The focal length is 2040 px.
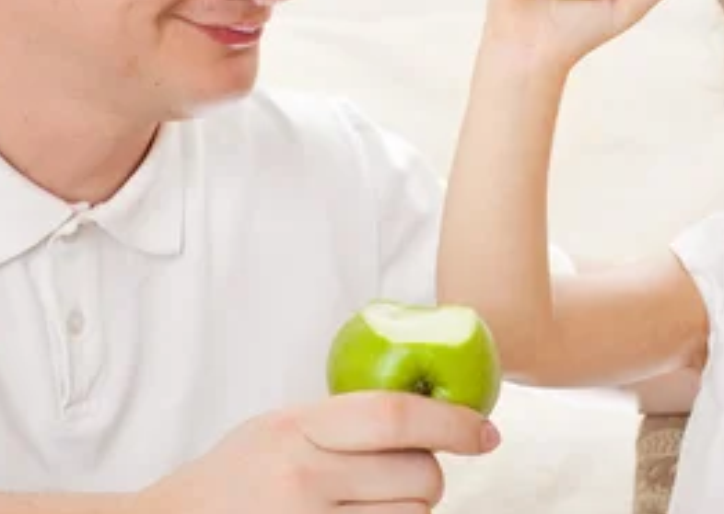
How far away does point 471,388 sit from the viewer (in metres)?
1.18

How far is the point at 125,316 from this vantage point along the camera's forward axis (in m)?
1.75

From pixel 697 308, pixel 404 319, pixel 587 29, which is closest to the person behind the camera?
pixel 404 319

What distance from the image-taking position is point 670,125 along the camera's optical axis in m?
3.66

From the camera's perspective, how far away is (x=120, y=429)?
68.7 inches

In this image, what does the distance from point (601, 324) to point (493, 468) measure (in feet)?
3.93

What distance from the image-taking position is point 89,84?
1708 millimetres

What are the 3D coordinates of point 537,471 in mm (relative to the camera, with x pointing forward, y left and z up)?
(2944, -253, -309)

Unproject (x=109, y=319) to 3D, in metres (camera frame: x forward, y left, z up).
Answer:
(1.75, 0.21, -0.05)

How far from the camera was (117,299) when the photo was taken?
1753 millimetres

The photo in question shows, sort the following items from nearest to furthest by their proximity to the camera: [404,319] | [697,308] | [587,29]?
[404,319]
[587,29]
[697,308]

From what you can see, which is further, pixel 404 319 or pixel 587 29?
pixel 587 29

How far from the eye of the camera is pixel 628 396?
190 centimetres

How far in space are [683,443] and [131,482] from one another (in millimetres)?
486

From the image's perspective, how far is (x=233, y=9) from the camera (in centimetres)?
169

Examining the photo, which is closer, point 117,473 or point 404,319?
point 404,319

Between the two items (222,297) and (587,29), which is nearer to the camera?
(587,29)

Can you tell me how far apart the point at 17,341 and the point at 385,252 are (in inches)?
14.8

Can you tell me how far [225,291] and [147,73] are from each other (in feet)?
0.77

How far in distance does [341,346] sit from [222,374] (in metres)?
0.63

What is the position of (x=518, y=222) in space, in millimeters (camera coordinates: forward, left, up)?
(1602, -123, 27)

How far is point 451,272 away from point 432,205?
304mm

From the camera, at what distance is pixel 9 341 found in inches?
67.3
